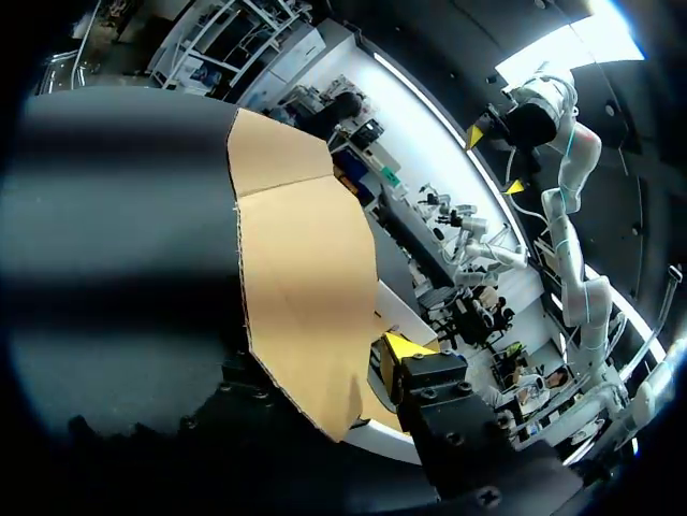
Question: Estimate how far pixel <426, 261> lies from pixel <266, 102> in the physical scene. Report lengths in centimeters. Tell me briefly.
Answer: The direct distance between pixel <266, 102> and pixel <426, 261> works out to 411.8 centimeters.

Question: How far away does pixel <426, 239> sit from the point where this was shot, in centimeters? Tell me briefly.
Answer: From where the picture was taken, pixel <426, 239> is about 168.6 centimeters away.

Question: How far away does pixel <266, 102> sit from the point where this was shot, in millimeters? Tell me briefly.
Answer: Relative to the camera, pixel <266, 102> sits at a depth of 3462 millimeters.

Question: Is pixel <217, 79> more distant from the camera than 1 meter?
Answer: yes

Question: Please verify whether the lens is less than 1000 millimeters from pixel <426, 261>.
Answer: no

